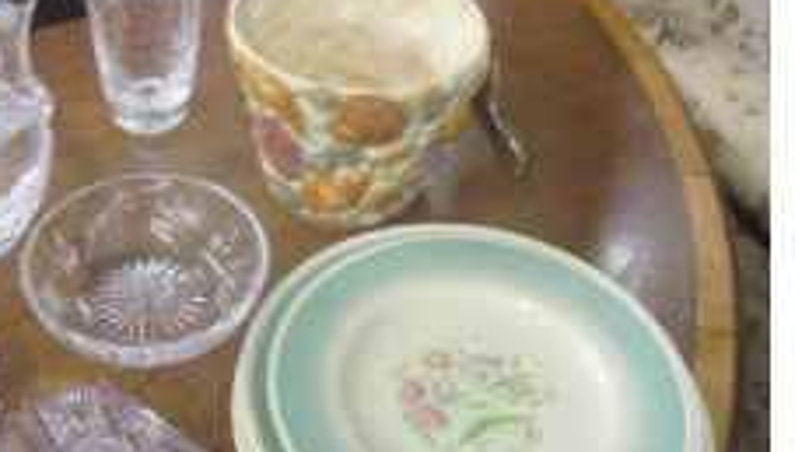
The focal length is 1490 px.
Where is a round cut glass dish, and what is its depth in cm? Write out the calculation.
Pixel: (145, 268)
Edges: (22, 282), (267, 257)
Size in pixels = sqrt((267 - 22)^2 + (282 - 257)^2) = 246 px
Real size: about 16.6 cm
Depth = focal length * real size / size in pixels = 1490 * 16.6 / 246 = 100.5 cm
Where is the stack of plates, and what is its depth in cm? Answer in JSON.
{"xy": [474, 429], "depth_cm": 82.9}
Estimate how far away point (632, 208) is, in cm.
103.1
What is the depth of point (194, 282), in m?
1.009
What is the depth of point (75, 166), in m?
1.074
